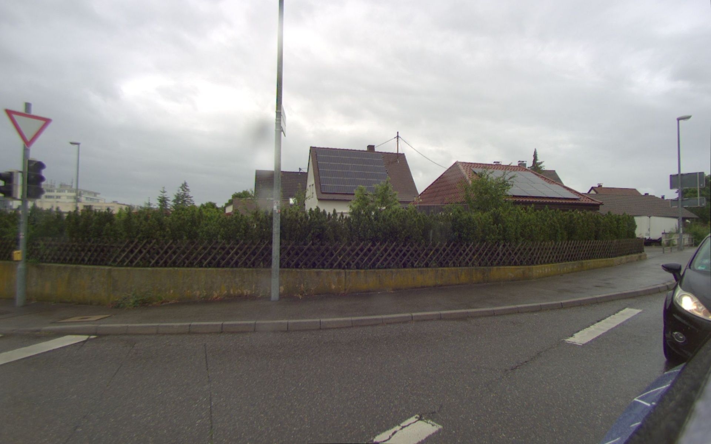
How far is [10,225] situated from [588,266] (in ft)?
51.0

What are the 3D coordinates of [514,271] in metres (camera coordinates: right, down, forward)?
(4.06, 1.28, 9.11)

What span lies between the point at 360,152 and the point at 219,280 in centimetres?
2785

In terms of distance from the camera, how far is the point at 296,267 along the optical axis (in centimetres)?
787

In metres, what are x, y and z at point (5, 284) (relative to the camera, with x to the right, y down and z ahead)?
(-8.27, 1.54, 8.81)

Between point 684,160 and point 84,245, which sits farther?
point 684,160

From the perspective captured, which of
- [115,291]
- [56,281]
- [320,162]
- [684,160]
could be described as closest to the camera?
[115,291]

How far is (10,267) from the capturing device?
28.6 feet

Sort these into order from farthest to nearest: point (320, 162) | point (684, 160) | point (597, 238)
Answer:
point (320, 162) > point (684, 160) > point (597, 238)

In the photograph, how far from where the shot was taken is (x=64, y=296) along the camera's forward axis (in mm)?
8126

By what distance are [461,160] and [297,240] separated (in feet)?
54.6

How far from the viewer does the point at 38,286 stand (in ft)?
27.7

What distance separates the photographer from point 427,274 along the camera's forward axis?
8.35 meters

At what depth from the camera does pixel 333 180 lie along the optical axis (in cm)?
3145

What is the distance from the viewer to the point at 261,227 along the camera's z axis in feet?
27.3

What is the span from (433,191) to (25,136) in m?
19.6

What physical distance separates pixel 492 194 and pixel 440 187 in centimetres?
871

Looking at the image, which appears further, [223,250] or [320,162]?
[320,162]

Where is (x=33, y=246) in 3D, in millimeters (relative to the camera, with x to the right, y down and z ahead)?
(-7478, 656, 8663)

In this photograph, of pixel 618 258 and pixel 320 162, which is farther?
pixel 320 162

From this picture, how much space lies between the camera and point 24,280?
28.0 feet

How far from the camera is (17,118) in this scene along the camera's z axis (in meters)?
7.86

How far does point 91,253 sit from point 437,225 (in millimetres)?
7921
